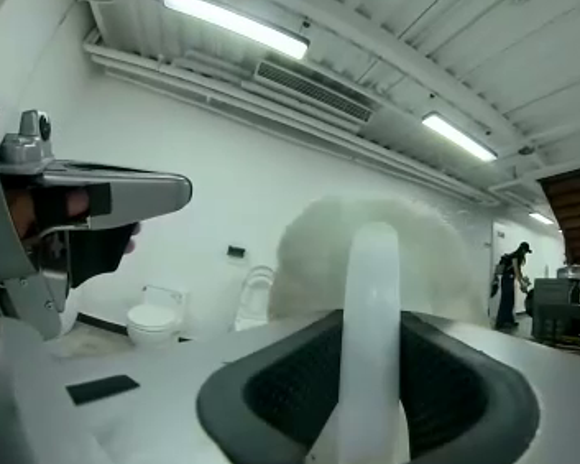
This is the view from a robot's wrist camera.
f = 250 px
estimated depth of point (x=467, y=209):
3.81 meters
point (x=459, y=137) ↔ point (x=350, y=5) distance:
1.69 meters
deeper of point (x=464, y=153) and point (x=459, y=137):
point (x=464, y=153)
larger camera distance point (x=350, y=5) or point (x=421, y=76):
point (x=421, y=76)
